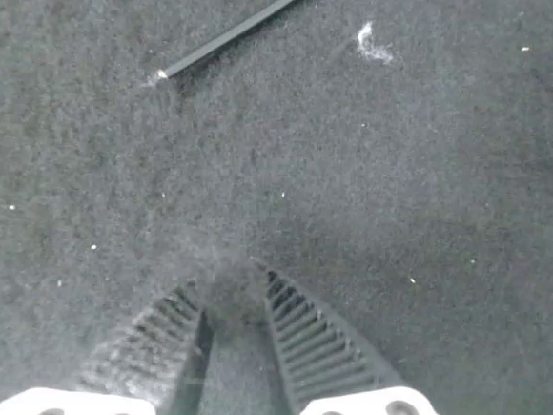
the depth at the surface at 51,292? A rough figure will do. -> About 5 in
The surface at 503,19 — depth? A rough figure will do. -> About 5 in
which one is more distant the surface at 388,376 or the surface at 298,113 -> The surface at 298,113
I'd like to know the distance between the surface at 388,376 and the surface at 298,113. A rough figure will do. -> About 3 in
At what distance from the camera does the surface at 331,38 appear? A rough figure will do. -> About 5 in
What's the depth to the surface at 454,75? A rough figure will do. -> About 5 in
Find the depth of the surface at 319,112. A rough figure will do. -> About 5 in
